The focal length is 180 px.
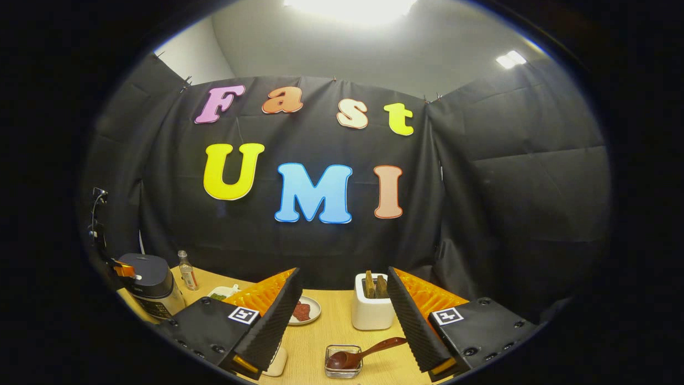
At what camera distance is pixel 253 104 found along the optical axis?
32.89 inches

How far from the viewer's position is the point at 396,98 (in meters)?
1.08

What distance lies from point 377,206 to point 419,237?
1.068 feet

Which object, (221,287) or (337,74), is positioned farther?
(337,74)

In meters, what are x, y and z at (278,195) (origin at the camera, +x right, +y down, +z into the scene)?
(-0.299, 0.017, 0.798)

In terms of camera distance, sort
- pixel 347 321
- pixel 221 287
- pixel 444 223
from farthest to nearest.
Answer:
pixel 444 223
pixel 221 287
pixel 347 321

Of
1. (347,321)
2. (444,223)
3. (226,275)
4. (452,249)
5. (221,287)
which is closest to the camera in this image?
(347,321)

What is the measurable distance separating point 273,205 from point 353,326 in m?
0.66

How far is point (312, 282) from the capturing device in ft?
2.53

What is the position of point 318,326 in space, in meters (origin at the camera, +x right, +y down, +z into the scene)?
(-0.080, 0.479, 0.404)

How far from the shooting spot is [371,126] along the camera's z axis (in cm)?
97.5

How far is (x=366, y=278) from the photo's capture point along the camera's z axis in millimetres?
470

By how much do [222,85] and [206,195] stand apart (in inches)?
35.09

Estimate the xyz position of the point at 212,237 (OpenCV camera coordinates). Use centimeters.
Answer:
(-64.6, 24.9, 67.8)

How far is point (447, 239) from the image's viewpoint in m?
0.81

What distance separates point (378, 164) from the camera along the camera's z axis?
0.94 m

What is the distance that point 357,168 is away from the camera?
908mm

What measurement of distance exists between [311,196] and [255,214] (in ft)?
0.94

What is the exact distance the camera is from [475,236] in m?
0.66

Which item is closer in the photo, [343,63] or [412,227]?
[412,227]

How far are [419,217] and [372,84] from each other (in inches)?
45.43

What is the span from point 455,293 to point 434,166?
2.711 feet
